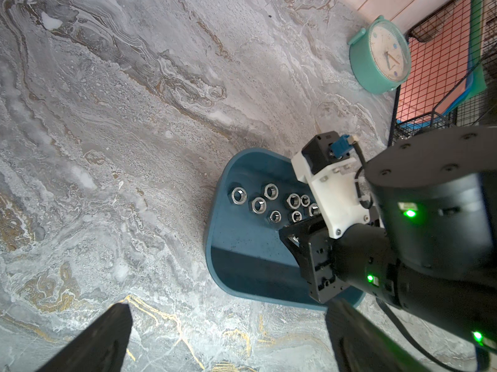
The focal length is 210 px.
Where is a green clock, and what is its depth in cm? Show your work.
Pixel: (380, 53)
Endpoints: (360, 29), (399, 85)
Apparent size = sqrt((399 - 360)^2 + (85 - 29)^2) = 68 px
Real size ≈ 12.3 cm
Distance from the camera = focal length * real size / apparent size = 210 * 12.3 / 68 = 38.0 cm
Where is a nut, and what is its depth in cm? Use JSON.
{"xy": [293, 200], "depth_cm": 33.6}
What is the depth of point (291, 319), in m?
0.317
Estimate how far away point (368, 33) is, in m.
0.384
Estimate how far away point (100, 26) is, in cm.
26.6
